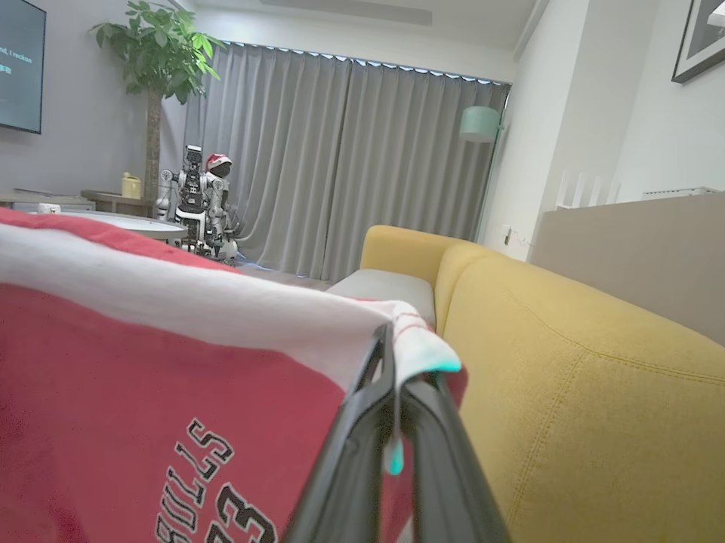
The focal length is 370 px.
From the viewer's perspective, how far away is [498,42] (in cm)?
333.9

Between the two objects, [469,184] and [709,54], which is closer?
[709,54]

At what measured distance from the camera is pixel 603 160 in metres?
1.648

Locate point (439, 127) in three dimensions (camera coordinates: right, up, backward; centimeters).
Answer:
(75.5, 140.9, -362.1)

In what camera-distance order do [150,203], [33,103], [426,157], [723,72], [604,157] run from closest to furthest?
[723,72]
[604,157]
[33,103]
[150,203]
[426,157]

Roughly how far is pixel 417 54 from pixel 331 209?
5.521 ft

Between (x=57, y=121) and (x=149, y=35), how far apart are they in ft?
3.041

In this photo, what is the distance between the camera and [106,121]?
9.857 ft

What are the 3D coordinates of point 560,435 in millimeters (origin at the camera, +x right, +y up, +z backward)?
(213, -177, -386)

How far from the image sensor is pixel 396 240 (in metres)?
2.827

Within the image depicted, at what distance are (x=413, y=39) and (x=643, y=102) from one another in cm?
252.4

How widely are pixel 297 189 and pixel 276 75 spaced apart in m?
1.125

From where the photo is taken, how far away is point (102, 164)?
3039mm

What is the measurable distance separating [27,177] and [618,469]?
332.5cm

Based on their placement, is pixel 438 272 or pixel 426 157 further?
pixel 426 157

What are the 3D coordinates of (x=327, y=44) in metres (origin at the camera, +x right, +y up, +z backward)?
(-0.328, 2.161, -3.591)

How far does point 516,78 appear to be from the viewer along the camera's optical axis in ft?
10.666

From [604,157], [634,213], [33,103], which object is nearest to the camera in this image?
[634,213]

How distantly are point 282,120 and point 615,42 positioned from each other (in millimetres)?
3003

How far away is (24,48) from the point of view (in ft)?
7.328

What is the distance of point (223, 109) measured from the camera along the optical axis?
390.2 centimetres

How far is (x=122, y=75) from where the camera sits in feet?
9.960

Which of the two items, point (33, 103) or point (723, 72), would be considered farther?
point (33, 103)
